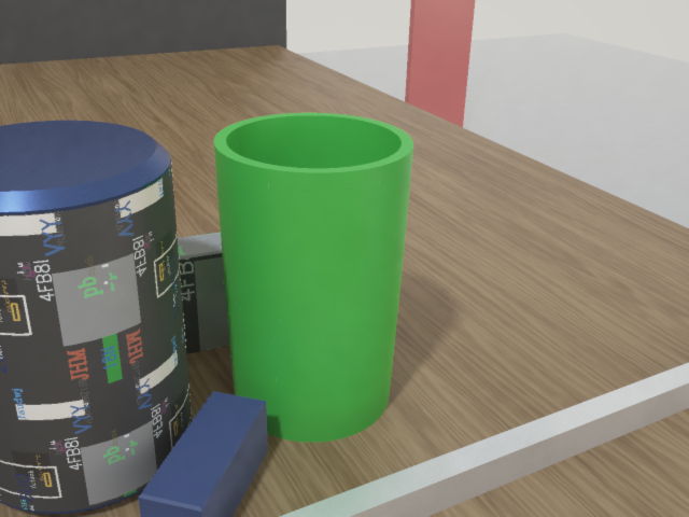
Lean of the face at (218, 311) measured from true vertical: 0 deg
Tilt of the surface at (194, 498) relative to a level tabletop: 0 deg
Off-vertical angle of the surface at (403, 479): 90 deg
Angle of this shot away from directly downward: 64 deg
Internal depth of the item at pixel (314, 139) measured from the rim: 9.7 cm
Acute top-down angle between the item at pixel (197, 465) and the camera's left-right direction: 75 deg
